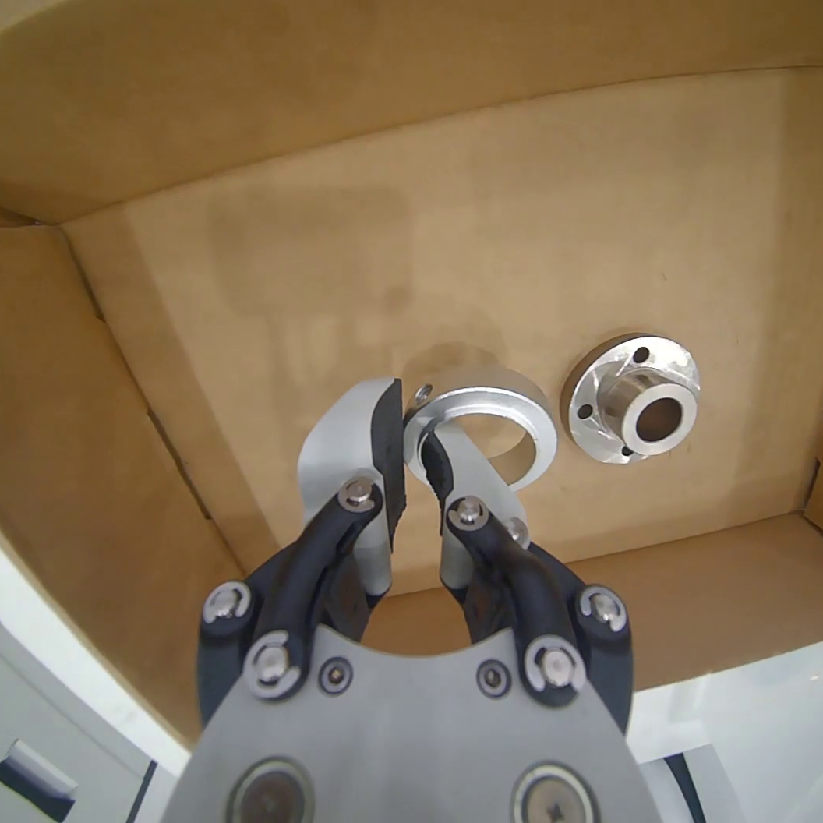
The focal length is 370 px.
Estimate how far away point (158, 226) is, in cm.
12.0
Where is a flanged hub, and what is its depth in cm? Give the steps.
Pixel: (598, 405)
Edges: (562, 416), (699, 383)
Apparent span = sqrt((699 - 562)^2 + (416 - 383)^2) = 141 px
Real span ≈ 5.6 cm
Distance from the camera = focal length * real span / apparent span = 370 * 5.6 / 141 = 14.7 cm
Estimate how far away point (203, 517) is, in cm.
16.4
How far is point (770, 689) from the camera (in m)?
0.164
